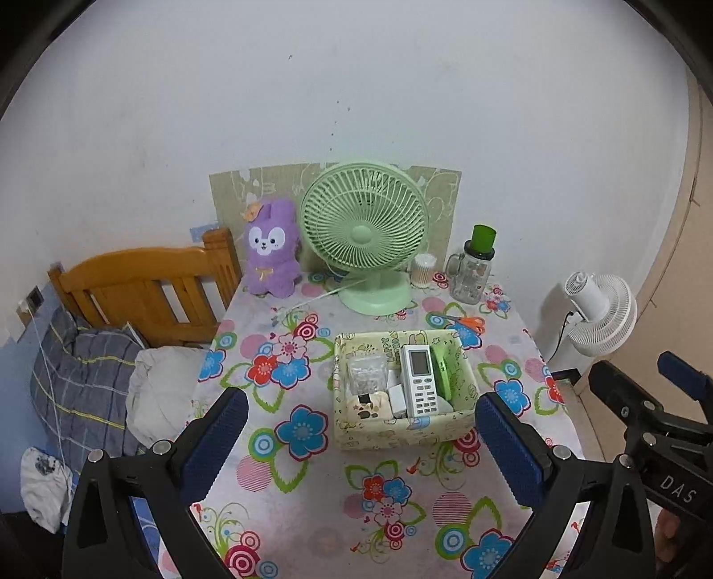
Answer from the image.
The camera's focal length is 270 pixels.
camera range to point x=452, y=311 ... 23.9 in
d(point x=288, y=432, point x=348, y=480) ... 4.7 in
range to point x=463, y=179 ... 22.3 in
